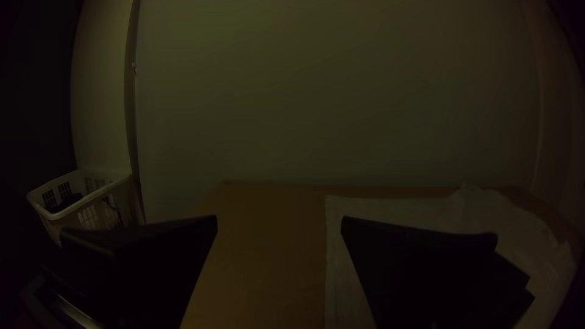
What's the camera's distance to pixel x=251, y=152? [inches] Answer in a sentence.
Pixel x=251, y=152 has a depth from the camera of 23.6 inches.
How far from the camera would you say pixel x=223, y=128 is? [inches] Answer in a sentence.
Pixel x=223, y=128 is at a depth of 23.3 inches.
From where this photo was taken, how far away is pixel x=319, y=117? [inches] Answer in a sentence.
The z-distance from the camera to pixel x=319, y=117 is 21.7 inches.
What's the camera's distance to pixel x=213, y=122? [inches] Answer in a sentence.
The camera sees pixel x=213, y=122 at a depth of 23.3 inches.
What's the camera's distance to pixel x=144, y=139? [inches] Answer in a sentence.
The photo places pixel x=144, y=139 at a depth of 25.5 inches.
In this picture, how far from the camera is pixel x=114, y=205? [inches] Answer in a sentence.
The estimated depth of pixel x=114, y=205 from the camera is 23.4 inches.
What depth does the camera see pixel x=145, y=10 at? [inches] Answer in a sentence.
The camera is separated from pixel x=145, y=10 by 19.8 inches.
